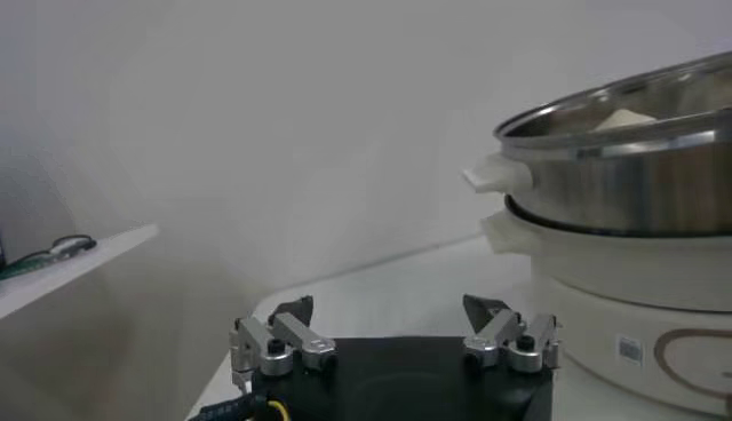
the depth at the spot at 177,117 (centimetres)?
65.5 cm
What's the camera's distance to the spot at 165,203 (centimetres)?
69.9 cm
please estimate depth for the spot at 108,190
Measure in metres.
0.695 m
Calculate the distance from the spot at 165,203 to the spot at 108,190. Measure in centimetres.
10.8 cm
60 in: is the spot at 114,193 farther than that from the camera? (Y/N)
N
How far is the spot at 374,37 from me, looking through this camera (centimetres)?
61.3 cm
